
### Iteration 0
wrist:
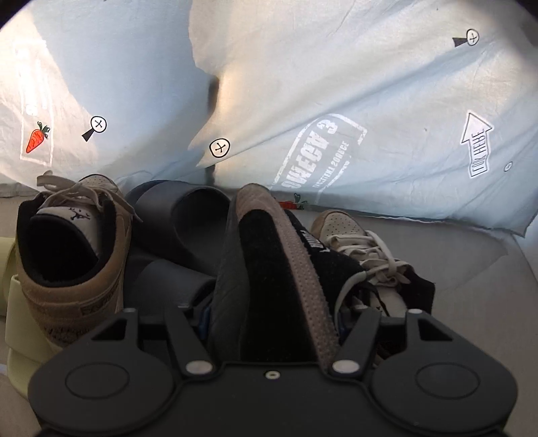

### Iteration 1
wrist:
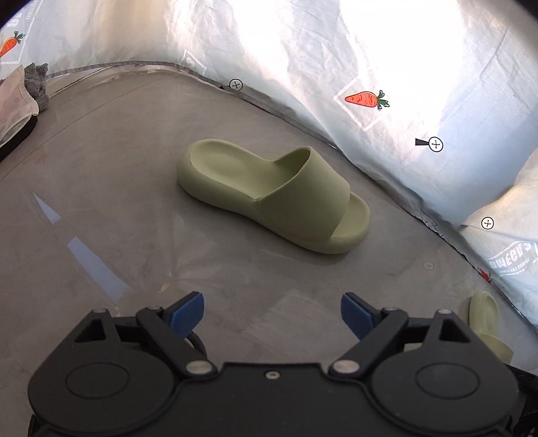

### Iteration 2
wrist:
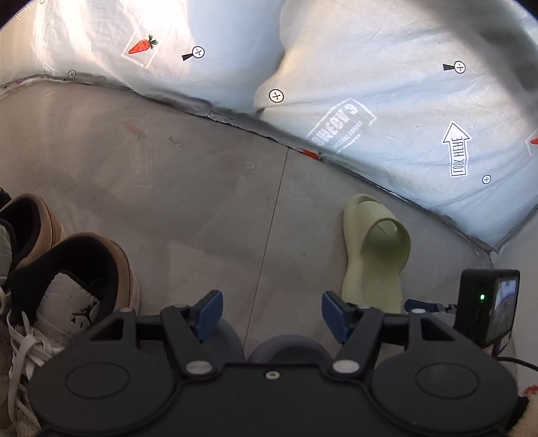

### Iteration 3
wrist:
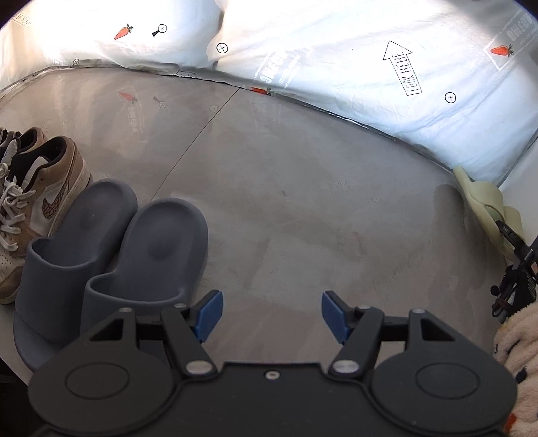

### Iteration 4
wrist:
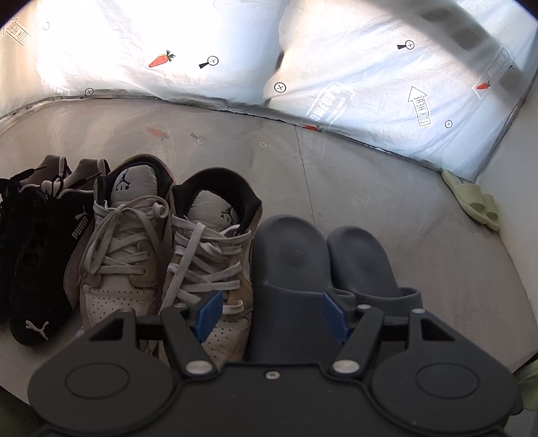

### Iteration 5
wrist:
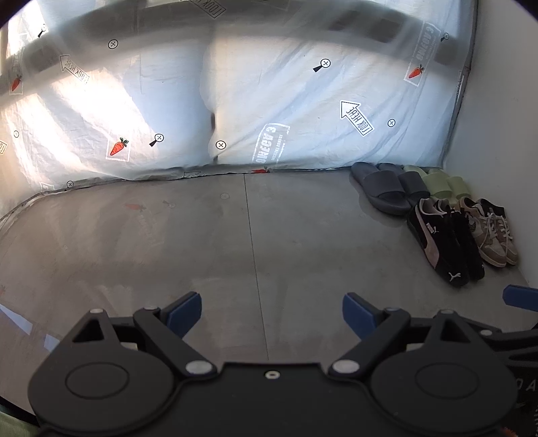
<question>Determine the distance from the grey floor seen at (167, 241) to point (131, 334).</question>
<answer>The straight-line distance between the grey floor seen at (167, 241) and point (131, 334) is 473 mm.</answer>
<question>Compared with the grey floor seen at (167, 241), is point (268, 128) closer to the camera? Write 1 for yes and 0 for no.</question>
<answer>0</answer>
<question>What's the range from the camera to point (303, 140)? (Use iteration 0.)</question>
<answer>The estimated depth of point (303, 140) from the camera is 314 mm.</answer>
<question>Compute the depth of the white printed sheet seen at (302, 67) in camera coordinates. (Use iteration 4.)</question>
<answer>Measured from the camera, the white printed sheet seen at (302, 67) is 531 mm away.</answer>
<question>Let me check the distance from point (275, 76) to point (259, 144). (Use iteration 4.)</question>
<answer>The vector from point (275, 76) to point (259, 144) has a length of 216 mm.</answer>
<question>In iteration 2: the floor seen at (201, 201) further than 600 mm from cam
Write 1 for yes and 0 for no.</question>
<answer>0</answer>
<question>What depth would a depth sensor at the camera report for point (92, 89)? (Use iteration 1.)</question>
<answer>Looking through the camera, point (92, 89) is about 360 mm away.</answer>
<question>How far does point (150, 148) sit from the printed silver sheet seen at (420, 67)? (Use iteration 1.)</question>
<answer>Point (150, 148) lies at a distance from the printed silver sheet seen at (420, 67) of about 422 mm.</answer>
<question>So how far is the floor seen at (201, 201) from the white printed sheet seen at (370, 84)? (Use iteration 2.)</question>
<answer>A string stretched from the floor seen at (201, 201) to the white printed sheet seen at (370, 84) would measure 376 mm.</answer>
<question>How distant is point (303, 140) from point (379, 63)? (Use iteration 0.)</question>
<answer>The segment joining point (379, 63) and point (303, 140) has a length of 145 mm.</answer>
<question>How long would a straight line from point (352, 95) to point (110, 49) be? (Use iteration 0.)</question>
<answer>The straight-line distance between point (352, 95) and point (110, 49) is 289 mm.</answer>
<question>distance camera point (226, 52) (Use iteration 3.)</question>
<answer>The photo places point (226, 52) at a depth of 472 mm.</answer>
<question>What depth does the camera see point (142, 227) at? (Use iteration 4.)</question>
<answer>Point (142, 227) sits 210 mm from the camera.</answer>
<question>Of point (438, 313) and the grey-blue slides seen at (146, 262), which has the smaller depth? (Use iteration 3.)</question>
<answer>In the depth comparison of point (438, 313) and the grey-blue slides seen at (146, 262), the closer one is the grey-blue slides seen at (146, 262).</answer>
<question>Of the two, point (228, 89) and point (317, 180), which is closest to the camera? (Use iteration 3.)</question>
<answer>Comparing how far point (228, 89) and point (317, 180) are from the camera, the nearer is point (317, 180).</answer>
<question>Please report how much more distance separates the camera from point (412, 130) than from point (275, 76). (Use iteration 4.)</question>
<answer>Point (412, 130) sits deeper in the scene than point (275, 76), by 88 mm.</answer>
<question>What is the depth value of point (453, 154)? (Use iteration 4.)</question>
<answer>Along the camera's viewing axis, point (453, 154) is 714 mm out.</answer>
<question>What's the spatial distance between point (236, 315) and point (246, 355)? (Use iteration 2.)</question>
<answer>distance from point (236, 315) to point (246, 355) is roughly 45 mm</answer>
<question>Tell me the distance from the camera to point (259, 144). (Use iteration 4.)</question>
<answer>Looking through the camera, point (259, 144) is about 517 mm away.</answer>
